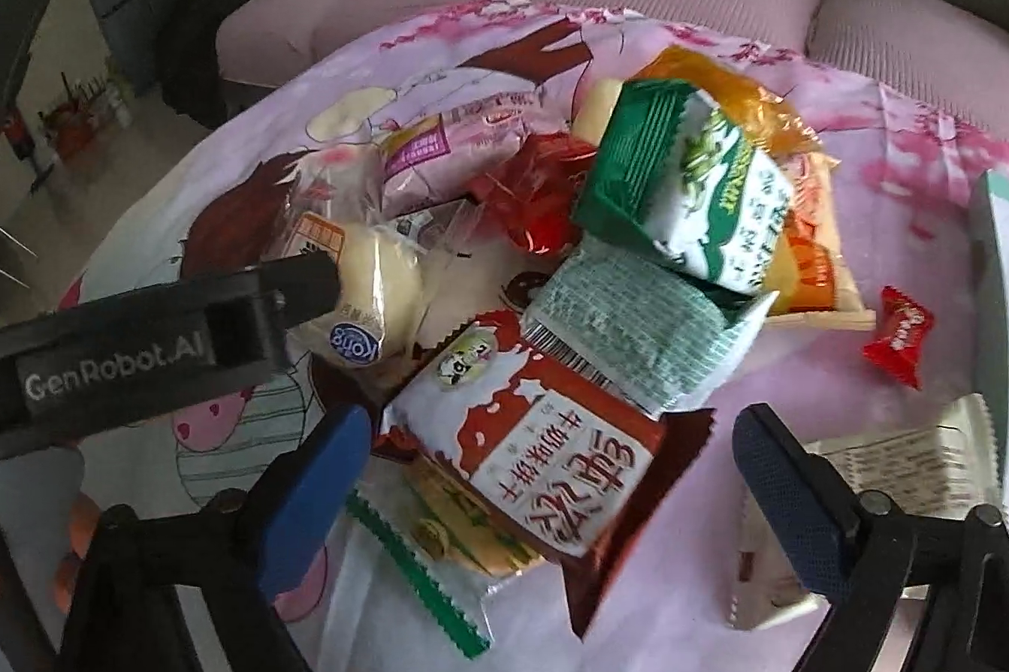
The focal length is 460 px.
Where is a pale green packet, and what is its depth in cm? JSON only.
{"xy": [638, 328], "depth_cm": 13.4}
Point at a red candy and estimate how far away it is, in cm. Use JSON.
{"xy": [901, 339], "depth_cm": 13.2}
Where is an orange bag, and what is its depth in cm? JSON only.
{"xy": [735, 95], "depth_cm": 18.7}
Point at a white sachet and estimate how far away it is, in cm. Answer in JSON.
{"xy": [893, 463], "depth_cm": 9.7}
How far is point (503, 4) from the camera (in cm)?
41.3
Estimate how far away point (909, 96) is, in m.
0.289
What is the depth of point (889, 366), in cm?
12.9
